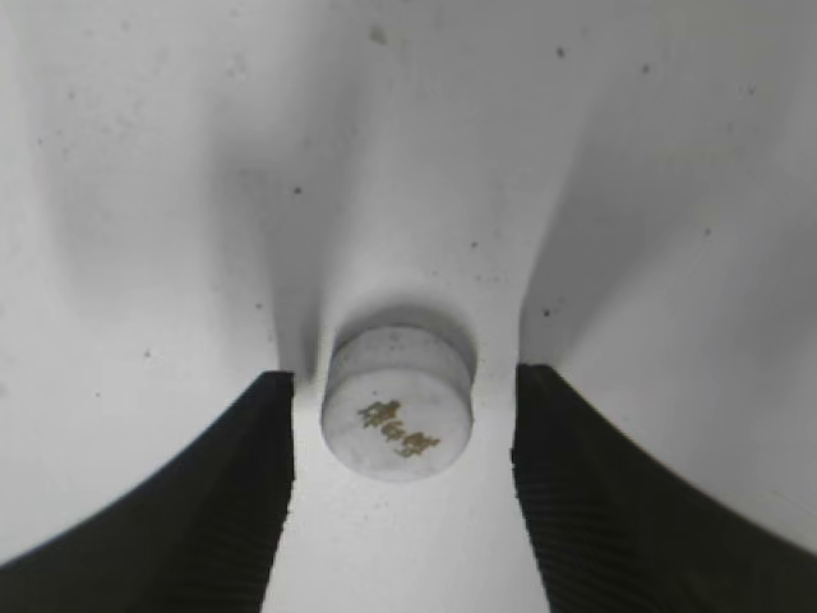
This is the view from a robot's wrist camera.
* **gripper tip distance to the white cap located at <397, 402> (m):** 0.005
